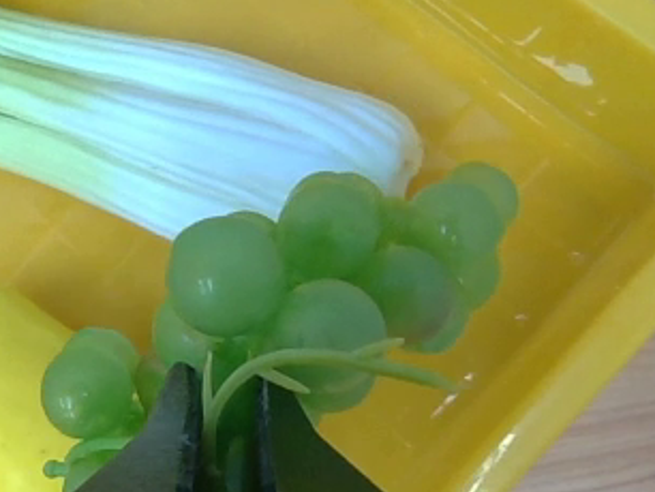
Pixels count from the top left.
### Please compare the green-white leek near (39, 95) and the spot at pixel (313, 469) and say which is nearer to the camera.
the spot at pixel (313, 469)

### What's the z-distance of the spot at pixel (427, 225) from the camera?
0.159 meters

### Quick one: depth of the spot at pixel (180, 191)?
0.237 meters

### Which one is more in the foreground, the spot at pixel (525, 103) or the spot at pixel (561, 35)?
the spot at pixel (561, 35)

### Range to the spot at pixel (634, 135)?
0.241 meters

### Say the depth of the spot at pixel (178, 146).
0.233 meters

